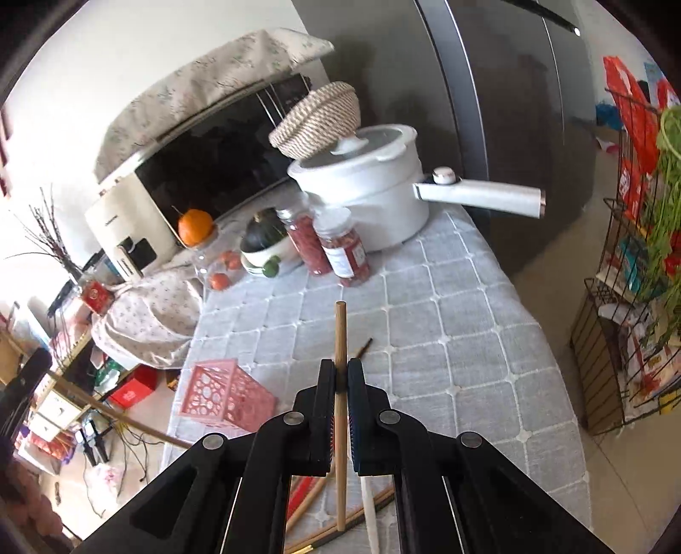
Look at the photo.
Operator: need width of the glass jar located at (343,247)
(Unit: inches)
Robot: Approximately 2.2 inches.
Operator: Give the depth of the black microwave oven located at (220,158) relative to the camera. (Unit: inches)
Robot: Approximately 19.3 inches.
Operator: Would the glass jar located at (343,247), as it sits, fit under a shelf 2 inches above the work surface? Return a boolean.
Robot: False
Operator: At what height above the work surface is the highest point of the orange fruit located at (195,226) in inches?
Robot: Approximately 7.5 inches.
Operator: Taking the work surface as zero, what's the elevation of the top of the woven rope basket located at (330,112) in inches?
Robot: Approximately 11.1 inches.
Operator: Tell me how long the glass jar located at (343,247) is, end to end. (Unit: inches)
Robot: Approximately 5.0 inches.
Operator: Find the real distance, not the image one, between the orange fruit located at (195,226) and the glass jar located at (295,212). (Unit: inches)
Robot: Approximately 9.5 inches.
